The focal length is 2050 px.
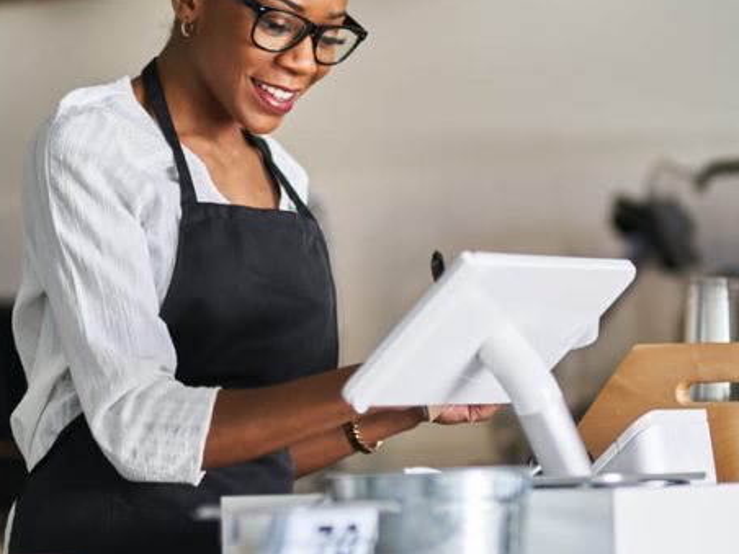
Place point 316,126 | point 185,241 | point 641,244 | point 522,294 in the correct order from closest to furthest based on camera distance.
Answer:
point 522,294 < point 185,241 < point 641,244 < point 316,126

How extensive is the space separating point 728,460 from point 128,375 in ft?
1.99

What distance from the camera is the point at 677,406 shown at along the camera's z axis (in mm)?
2067

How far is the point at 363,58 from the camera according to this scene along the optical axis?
209 inches

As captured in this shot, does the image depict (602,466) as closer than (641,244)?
Yes

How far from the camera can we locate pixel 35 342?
209 centimetres

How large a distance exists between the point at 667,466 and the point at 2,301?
13.4ft

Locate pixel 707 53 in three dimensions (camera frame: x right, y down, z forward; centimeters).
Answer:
(78, -52, 472)

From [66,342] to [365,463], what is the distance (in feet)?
10.7

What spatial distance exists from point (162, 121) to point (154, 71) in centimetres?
7

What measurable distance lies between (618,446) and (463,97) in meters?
3.35

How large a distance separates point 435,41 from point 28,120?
4.76 ft

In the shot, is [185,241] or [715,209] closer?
[185,241]

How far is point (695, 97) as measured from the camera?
15.5ft

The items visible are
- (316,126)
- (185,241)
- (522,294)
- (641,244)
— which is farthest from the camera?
(316,126)

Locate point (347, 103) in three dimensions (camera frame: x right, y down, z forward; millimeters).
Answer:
(-57, -451, 5332)

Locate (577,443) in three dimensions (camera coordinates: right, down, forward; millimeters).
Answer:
(176, 141, 1726)

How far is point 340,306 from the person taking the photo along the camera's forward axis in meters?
5.18

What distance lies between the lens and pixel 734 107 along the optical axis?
4.66 m

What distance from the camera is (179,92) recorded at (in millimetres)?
2155

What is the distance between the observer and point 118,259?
192cm

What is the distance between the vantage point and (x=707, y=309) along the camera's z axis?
7.11ft
